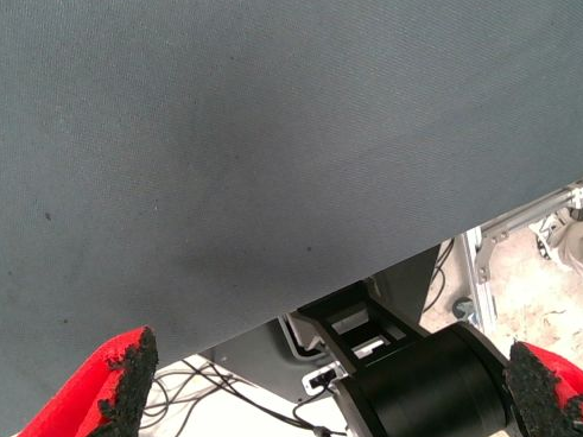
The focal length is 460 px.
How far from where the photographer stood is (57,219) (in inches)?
6.77

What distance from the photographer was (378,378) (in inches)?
19.46

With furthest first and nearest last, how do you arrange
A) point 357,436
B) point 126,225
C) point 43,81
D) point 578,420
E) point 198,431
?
point 198,431 > point 357,436 > point 126,225 > point 43,81 > point 578,420

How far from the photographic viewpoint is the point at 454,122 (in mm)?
203

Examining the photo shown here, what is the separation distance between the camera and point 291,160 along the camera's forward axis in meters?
0.190

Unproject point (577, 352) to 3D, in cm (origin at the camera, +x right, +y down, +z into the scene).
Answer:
(97.6, 45.6, 154.1)

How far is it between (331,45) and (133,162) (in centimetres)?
8.7

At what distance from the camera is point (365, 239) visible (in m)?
0.210

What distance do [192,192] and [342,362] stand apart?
488mm

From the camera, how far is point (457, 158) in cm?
20.9

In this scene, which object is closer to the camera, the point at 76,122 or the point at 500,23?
the point at 76,122

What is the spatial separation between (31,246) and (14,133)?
4.2 centimetres

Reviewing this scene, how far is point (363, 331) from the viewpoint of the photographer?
2.476ft

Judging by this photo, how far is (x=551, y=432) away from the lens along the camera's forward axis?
0.257 ft

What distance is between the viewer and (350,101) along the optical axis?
188 mm

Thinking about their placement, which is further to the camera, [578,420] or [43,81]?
[43,81]

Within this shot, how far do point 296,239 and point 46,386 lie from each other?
12.4 centimetres

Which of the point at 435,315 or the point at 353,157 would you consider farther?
the point at 435,315

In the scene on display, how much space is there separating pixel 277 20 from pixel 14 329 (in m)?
0.157

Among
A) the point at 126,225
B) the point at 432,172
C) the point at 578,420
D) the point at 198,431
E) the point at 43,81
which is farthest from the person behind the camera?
the point at 198,431

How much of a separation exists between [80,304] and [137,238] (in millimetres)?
37

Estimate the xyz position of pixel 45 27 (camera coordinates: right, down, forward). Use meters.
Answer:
(-0.080, -0.062, 0.152)

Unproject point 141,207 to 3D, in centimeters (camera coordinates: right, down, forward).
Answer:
(-5.8, -0.4, 17.9)
